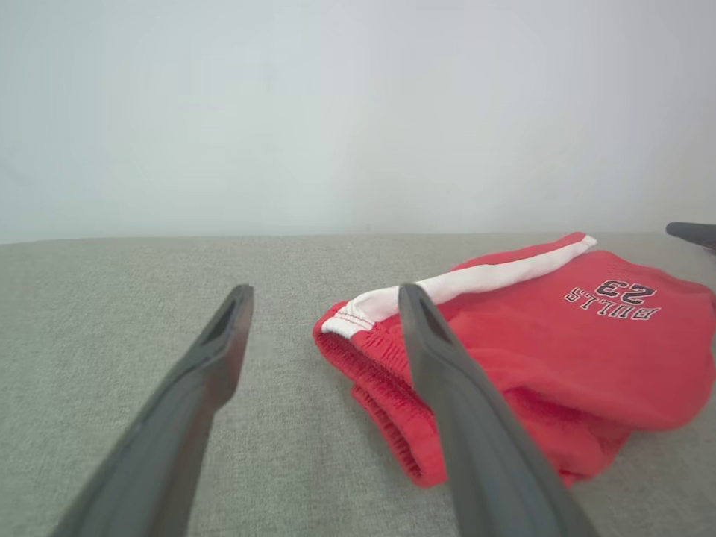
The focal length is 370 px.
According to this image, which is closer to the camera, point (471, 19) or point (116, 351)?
point (116, 351)

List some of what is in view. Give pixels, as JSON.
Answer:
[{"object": "garment", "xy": [559, 350]}]

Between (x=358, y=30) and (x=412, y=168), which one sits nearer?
(x=358, y=30)

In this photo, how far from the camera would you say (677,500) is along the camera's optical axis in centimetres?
18.8

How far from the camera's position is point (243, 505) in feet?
0.49

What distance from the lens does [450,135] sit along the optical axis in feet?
1.76

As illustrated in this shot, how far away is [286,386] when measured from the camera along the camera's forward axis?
0.672ft

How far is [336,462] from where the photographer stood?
173mm

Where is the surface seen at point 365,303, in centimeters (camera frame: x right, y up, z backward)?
(0.4, -1.9, -19.1)

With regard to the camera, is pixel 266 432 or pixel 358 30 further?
pixel 358 30

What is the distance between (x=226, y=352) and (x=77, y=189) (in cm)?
50.5

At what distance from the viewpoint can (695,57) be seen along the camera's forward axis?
1.852 feet

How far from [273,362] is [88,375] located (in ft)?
0.36

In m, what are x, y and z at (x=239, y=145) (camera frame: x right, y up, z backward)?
(-0.155, 0.163, -0.465)

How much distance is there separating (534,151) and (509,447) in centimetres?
61.2

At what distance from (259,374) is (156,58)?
396 mm

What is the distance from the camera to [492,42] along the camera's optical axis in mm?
485

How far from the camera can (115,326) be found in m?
0.23
